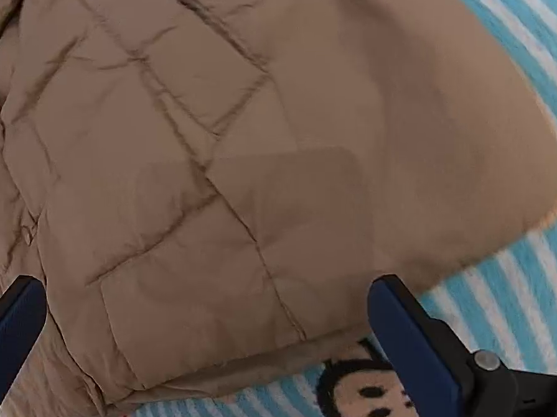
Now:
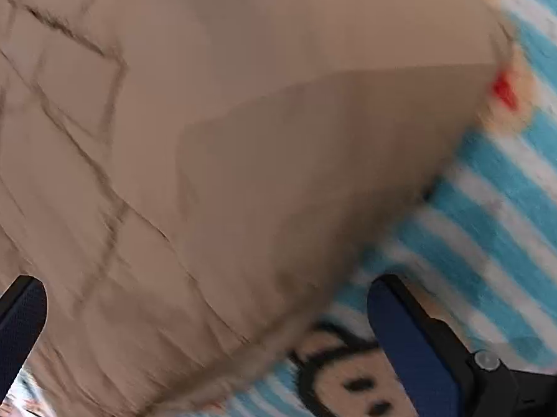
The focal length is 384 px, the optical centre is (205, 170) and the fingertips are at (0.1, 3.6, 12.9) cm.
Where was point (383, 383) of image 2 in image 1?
[391, 392]
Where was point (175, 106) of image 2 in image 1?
[318, 134]
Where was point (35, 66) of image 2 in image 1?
[150, 35]
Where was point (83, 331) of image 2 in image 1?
[99, 301]
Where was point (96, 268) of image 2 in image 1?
[142, 244]
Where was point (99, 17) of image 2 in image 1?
[254, 24]
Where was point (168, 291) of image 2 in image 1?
[232, 283]
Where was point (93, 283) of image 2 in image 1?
[130, 258]
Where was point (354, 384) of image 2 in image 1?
[367, 391]
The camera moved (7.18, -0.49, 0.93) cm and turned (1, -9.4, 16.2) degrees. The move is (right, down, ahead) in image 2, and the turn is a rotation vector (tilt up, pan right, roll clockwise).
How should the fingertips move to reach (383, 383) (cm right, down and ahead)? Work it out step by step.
In image 1: (391, 392)
Lens distortion: too large to triangulate
Depth by eye ≈ 11.8 cm
Right of the camera ≈ 6.8 cm
Down from the camera ≈ 8.1 cm
Offset = (right, down, depth) - fingertips = (6.8, 8.1, 11.8) - (0.1, 3.6, 12.9) = (6.7, 4.5, -1.1) cm
Between the fingers? no
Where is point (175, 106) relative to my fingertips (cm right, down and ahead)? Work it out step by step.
In image 1: (318, 134)
Lens distortion: small
Corrected for the turn = (318, 134) rotated by (-1, 9.4, -16.2) degrees = (374, 98)
Shift in x = 374 - 175 = 199 px
Pixels from centre = 374 - 205 = 169 px
Depth = (focal length * move right - pixels from centre * move ahead) / shift = (384 * 7.18 - 169 * 0.93) / 199 = (2757.12 - 157.17) / 199 = 2599.95 / 199 = 13.1 cm
Right of the camera = (x - centre x) * depth / focal length = (175 - 205) * 13.1 / 384 = -1.0 cm
Down from the camera = (y - centre y) * depth / focal length = (106 - 170) * 13.1 / 384 = -2.2 cm
Offset = (right, down, depth) - fingertips = (-1.0, -2.2, 13.1) - (0.1, 3.6, 12.9) = (-1.1, -5.8, 0.2) cm
Between the fingers? no
